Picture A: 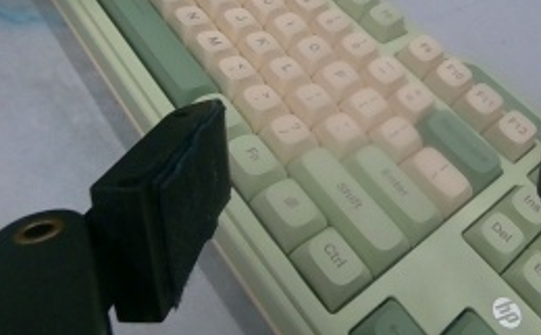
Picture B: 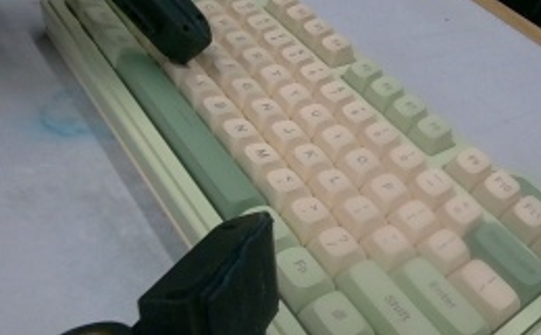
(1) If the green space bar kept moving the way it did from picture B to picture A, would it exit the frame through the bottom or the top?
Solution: The top
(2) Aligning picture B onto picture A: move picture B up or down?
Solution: Up
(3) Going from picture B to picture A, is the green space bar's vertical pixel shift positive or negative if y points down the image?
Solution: Negative
